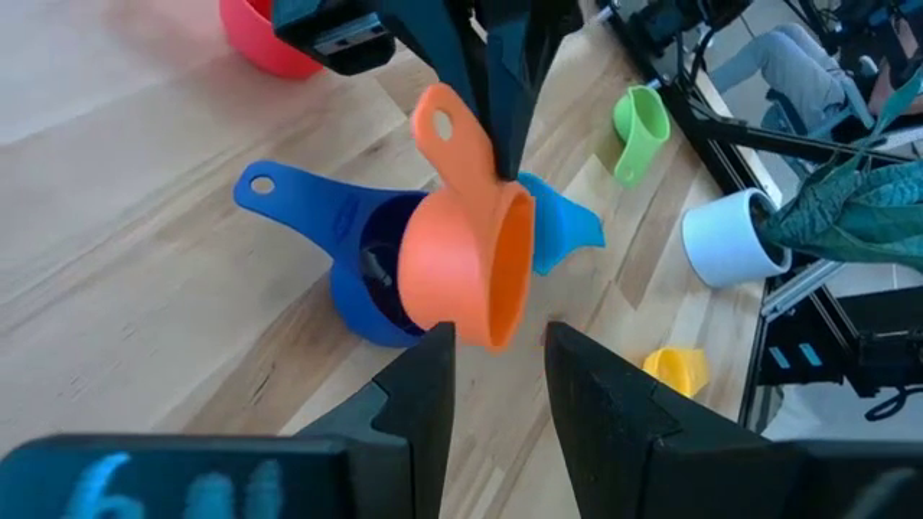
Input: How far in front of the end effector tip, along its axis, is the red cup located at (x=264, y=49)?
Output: 7.7 in
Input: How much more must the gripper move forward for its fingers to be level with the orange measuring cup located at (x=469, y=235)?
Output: 3.2 in
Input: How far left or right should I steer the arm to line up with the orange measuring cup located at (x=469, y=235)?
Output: left by 0.3 in
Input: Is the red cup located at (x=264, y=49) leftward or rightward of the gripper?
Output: left
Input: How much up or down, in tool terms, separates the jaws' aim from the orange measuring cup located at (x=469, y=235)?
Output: up by 0.1 in
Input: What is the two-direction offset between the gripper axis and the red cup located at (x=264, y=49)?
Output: left by 4.9 in; up by 3.1 in
